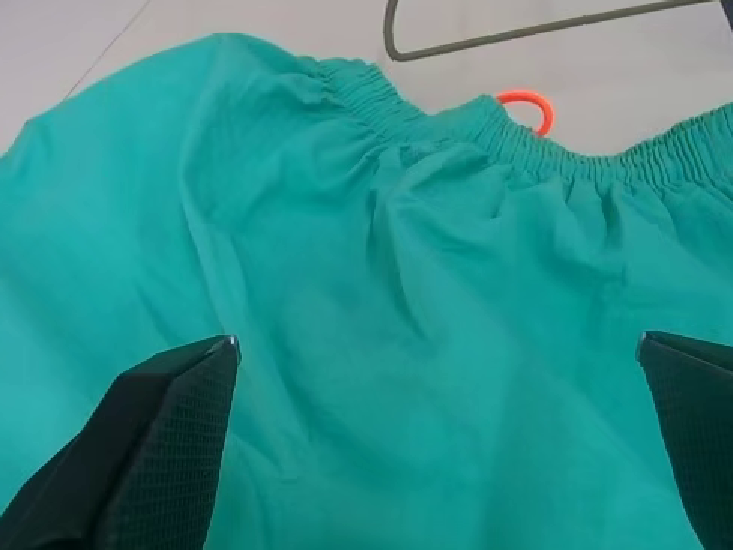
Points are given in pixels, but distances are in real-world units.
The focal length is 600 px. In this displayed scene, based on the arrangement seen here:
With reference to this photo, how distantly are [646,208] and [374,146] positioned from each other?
0.383 feet

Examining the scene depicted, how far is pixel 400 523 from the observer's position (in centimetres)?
15.7

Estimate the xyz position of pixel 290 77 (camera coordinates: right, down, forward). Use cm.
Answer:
(-3.4, -8.9, 27.3)

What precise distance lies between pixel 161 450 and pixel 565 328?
0.158 metres

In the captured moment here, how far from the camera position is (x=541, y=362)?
0.164 meters

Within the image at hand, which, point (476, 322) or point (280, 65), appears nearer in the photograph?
point (476, 322)

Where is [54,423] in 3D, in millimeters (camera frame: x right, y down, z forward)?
(-96, 46, 184)

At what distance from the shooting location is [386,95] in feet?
0.938

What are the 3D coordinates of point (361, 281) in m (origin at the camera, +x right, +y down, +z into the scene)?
(-0.002, 0.003, 0.212)

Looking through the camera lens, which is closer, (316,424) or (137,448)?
(137,448)

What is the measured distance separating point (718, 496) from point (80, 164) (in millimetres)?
255

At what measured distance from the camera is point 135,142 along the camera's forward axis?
0.828 ft

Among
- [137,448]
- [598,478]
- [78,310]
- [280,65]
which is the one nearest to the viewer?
[137,448]

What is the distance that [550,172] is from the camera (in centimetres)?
23.5

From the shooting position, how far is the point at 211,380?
3.65 inches

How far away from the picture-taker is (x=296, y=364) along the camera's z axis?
18.3cm

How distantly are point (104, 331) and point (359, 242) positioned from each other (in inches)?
3.83

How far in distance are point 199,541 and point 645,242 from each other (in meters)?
0.176

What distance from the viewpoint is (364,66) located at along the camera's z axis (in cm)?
29.1

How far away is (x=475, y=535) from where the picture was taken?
6.04 inches

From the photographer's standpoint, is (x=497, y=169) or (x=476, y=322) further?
(x=497, y=169)

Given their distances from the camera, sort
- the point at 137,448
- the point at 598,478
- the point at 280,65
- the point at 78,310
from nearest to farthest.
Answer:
the point at 137,448 → the point at 598,478 → the point at 78,310 → the point at 280,65

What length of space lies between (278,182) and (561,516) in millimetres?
165
